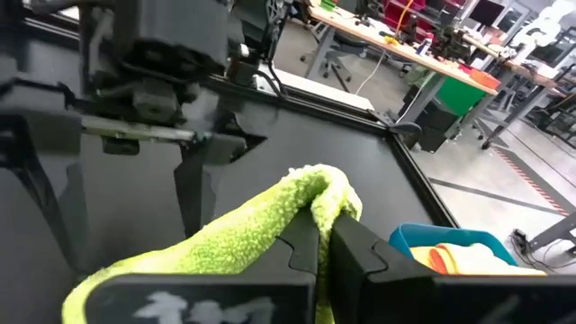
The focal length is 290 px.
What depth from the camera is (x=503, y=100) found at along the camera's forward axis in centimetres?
328.4

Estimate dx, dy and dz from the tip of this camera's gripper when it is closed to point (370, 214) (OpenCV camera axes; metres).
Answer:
(0.114, 0.059, 0.337)

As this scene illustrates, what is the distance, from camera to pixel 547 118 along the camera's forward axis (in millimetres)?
4898

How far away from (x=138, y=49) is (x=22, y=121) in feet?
0.19

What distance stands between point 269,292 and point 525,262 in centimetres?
260.9

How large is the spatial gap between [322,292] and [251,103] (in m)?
0.49

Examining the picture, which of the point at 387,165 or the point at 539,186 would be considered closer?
the point at 387,165

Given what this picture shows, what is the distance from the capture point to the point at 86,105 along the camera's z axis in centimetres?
15.8

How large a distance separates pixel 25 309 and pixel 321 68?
3.16 m

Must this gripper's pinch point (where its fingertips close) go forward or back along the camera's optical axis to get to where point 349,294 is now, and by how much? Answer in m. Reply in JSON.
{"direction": "back", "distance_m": 0.040}

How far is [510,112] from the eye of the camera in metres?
3.33

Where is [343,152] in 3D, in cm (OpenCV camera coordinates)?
(10.1, -2.1, 54.8)

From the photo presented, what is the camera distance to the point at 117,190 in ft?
1.01

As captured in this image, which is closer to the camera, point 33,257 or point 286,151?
point 33,257

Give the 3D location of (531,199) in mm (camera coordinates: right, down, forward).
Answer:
(2387, 349, 2844)

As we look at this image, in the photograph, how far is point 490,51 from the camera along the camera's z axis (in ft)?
9.26

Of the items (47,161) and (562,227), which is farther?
(562,227)

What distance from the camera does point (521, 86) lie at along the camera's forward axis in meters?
3.17

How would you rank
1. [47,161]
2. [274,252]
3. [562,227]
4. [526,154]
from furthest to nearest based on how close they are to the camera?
[526,154], [562,227], [47,161], [274,252]

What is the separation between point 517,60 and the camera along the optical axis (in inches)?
110.67

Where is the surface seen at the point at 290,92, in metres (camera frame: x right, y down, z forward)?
(0.002, -0.151, 0.614)

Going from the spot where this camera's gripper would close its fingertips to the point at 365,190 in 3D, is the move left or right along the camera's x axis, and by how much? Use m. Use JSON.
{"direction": "right", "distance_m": 0.117}

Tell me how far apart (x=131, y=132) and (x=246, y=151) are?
262 millimetres

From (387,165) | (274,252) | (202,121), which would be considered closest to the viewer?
(274,252)

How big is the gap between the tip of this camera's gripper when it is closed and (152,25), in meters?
0.11

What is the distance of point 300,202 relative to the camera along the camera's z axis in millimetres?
100

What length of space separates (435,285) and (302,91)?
62.1cm
